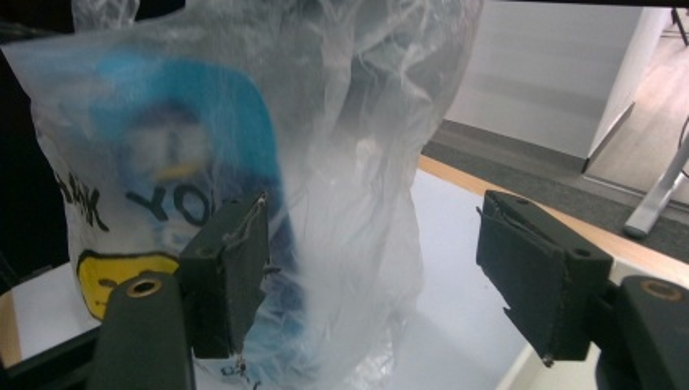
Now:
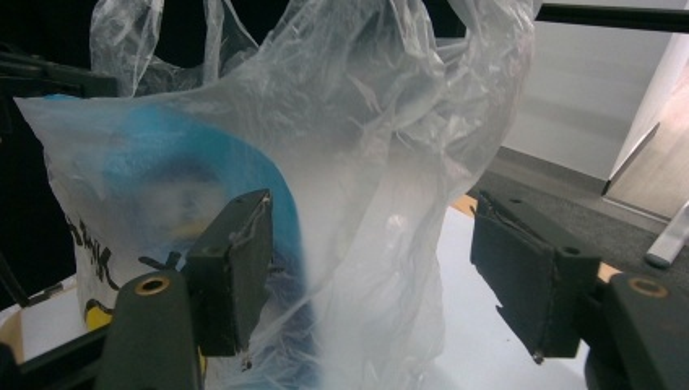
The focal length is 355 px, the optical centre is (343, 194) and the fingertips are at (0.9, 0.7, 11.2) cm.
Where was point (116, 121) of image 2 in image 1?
[99, 55]
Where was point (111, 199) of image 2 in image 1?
[98, 141]
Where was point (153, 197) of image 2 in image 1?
[140, 139]
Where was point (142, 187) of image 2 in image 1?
[128, 128]
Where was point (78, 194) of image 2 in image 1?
[67, 143]
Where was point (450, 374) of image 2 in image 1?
[433, 318]
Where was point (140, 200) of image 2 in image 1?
[127, 141]
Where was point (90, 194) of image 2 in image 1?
[78, 139]
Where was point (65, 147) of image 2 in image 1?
[52, 90]
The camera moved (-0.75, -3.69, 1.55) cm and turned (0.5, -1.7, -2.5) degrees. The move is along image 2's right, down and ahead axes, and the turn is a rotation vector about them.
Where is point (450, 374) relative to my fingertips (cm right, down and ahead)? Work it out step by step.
Match in image 1: (433, 318)
Lens distortion: small
With the camera's turn undone = (433, 318) rotated by (-0.5, 1.7, 2.5) degrees = (439, 327)
Disparity in y = 327 - 374 = -47 px
Pixels from centre = 327 - 194 = 133 px
Depth = (focal length × move down - pixels from centre × move ahead) / disparity = (355 × (-3.69) - 133 × 1.55) / (-47) = (-1309.95 - 206.15) / (-47) = -1516.1 / (-47) = 32.3 cm
Right of the camera ≈ 9.9 cm
Down from the camera ≈ 16.5 cm
Offset = (right, down, depth) - fingertips = (9.9, 16.5, 32.3) - (0.9, 0.7, 11.2) = (9.0, 15.8, 21.1) cm
Between the fingers? no
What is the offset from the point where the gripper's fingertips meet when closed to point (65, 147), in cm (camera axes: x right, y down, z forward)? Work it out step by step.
Match in image 1: (52, 90)
Lens distortion: small
With the camera's turn undone = (52, 90) rotated by (-0.5, 1.7, 2.5) degrees = (74, 84)
Disparity in y = 84 - 147 = -63 px
Pixels from centre = 84 - 194 = -110 px
Depth = (focal length × move down - pixels from centre × move ahead) / disparity = (355 × (-3.69) - (-110) × 1.55) / (-63) = (-1309.95 - (-170.5)) / (-63) = -1139.45 / (-63) = 18.1 cm
Right of the camera ≈ -14.4 cm
Down from the camera ≈ -2.5 cm
Offset = (right, down, depth) - fingertips = (-14.4, -2.5, 18.1) - (0.9, 0.7, 11.2) = (-15.3, -3.2, 6.9) cm
Between the fingers? no
